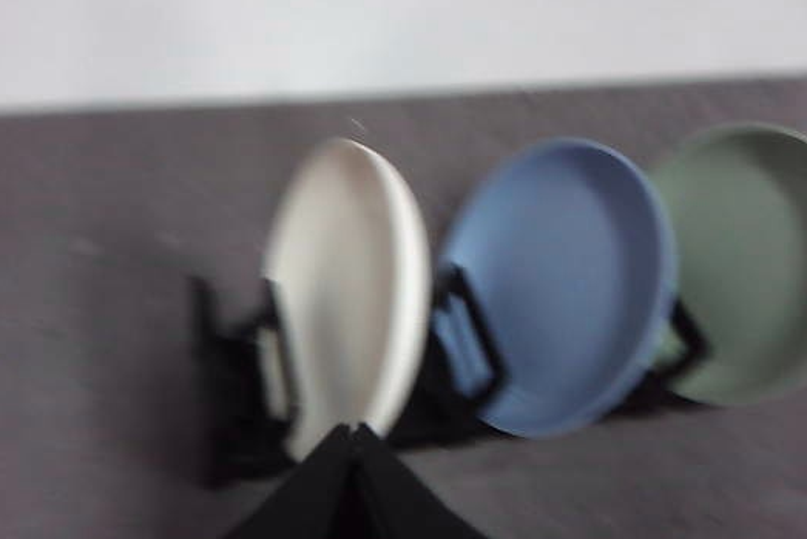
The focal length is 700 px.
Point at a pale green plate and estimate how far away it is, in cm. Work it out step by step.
Location: (746, 189)
Edges: (741, 125), (741, 402)
Apparent size = 402 − 125 = 277 px
True size ≈ 19.5 cm
Depth = focal length × true size ÷ apparent size = 700 × 19.5 ÷ 277 = 49.3 cm
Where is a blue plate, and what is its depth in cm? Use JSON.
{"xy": [563, 249], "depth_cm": 48.7}
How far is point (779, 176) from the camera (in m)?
0.49
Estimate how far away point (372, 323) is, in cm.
41.0
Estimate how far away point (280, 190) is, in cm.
65.9
